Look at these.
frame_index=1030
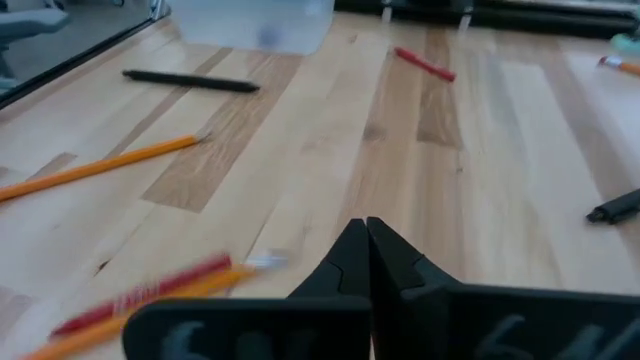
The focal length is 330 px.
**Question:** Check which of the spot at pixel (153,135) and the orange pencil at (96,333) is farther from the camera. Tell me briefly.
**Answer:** I think the spot at pixel (153,135).

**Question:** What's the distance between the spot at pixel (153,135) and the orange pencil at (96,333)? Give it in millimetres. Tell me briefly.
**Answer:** About 162 millimetres apart.

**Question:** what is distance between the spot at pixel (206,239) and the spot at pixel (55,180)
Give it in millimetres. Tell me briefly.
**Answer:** Roughly 127 millimetres in a straight line.

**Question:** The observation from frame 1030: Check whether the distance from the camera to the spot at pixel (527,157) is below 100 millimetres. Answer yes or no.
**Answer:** No.

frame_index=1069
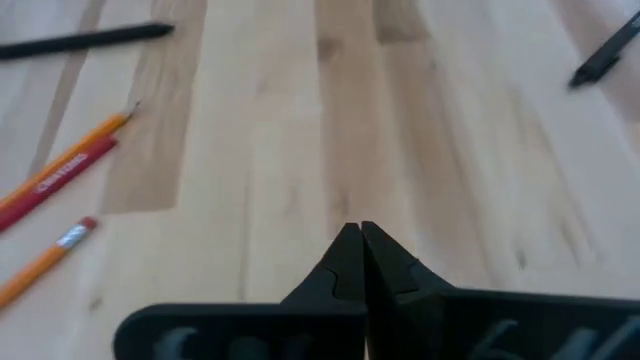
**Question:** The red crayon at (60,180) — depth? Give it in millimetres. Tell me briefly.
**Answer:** Looks like 200 millimetres.

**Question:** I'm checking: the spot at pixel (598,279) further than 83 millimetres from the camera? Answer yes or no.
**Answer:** Yes.

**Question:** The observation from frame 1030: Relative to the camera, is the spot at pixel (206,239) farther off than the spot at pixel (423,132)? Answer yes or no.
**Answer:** No.

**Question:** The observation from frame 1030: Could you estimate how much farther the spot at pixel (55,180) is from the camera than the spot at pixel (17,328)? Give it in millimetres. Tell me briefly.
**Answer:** Around 66 millimetres, I think.

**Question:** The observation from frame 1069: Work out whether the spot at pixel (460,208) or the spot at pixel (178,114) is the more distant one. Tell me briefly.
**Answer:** The spot at pixel (178,114) lies farther out.

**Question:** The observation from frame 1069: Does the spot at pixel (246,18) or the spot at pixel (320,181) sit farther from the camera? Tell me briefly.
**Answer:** It would be the spot at pixel (246,18).

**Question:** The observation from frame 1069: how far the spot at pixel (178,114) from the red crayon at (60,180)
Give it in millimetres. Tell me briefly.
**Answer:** Around 82 millimetres.

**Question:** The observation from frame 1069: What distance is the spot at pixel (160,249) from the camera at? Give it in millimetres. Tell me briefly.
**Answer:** I'd estimate 178 millimetres.

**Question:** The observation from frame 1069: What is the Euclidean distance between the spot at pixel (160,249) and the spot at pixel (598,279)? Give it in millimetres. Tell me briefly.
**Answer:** Somewhere around 222 millimetres.

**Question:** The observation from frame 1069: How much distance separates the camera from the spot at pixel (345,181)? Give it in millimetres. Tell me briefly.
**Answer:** 185 millimetres, roughly.

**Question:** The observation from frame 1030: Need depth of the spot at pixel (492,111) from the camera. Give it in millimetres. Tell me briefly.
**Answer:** Its depth is about 304 millimetres.

